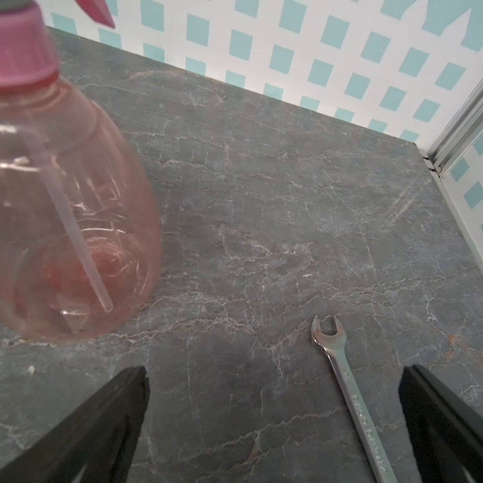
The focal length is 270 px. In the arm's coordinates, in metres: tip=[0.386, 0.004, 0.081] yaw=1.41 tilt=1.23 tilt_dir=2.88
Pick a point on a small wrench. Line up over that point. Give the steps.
Small wrench: at (333, 343)
Spot straight below the gripper: (239, 429)
Offset right in the picture ~ 0.060 m
Offset up in the picture ~ 0.048 m
Picture right, in the arm's axes = (cos(yaw), sin(yaw)) = (cos(1.41), sin(1.41)) = (0.160, 0.987)
Picture up, in the arm's axes = (-sin(yaw), cos(yaw)) = (-0.987, 0.160)
Move = offset right * picture right + offset up * picture up = 0.060 * (0.160, 0.987) + 0.048 * (-0.987, 0.160) = (-0.038, 0.067) m
Goal = tip + move = (0.386, 0.004) + (-0.038, 0.067) = (0.348, 0.071) m
Length of the move = sqrt((-0.038)**2 + 0.067**2) = 0.077 m
Lined up already (within 0.02 m)? 0.077 >= 0.02, so no
